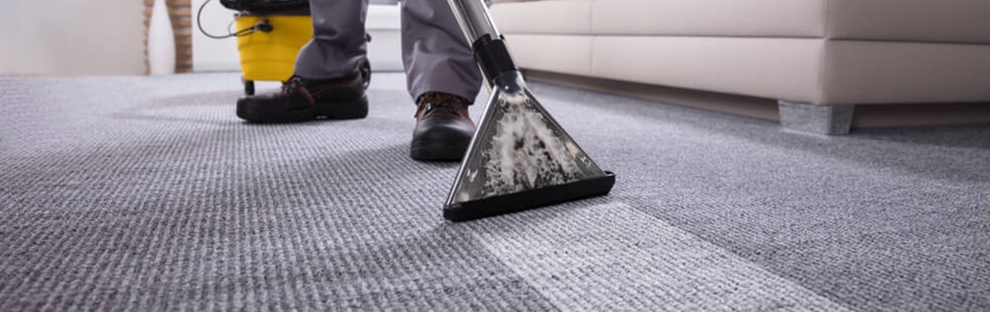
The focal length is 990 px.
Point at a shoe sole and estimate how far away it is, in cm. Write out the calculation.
Pixel: (306, 112)
Opposite edges: (237, 116), (367, 109)
Size in pixels = √((367 - 237)² + (116 - 109)²) = 130 px
Actual size ≈ 28.6 cm
Distance from the camera = focal length · actual size / size in pixels = 990 · 28.6 / 130 = 217.8 cm
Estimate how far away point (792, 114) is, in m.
2.082
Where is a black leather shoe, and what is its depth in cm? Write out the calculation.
Pixel: (308, 101)
Opposite edges: (237, 109), (366, 95)
Size in pixels = √((366 - 237)² + (109 - 95)²) = 130 px
Actual size ≈ 28.2 cm
Distance from the camera = focal length · actual size / size in pixels = 990 · 28.2 / 130 = 214.8 cm
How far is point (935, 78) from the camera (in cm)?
208.2
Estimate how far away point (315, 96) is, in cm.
217.9
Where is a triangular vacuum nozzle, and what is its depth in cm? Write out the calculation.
Pixel: (521, 160)
Opposite edges: (457, 172), (582, 151)
Size in pixels = √((582 - 457)² + (172 - 151)²) = 127 px
Actual size ≈ 16.6 cm
Distance from the camera = focal length · actual size / size in pixels = 990 · 16.6 / 127 = 129.4 cm
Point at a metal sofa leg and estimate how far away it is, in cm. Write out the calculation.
Pixel: (816, 118)
Opposite edges: (780, 115), (852, 121)
Size in pixels = √((852 - 780)² + (121 - 115)²) = 72 px
Actual size ≈ 14.7 cm
Distance from the camera = focal length · actual size / size in pixels = 990 · 14.7 / 72 = 202.1 cm
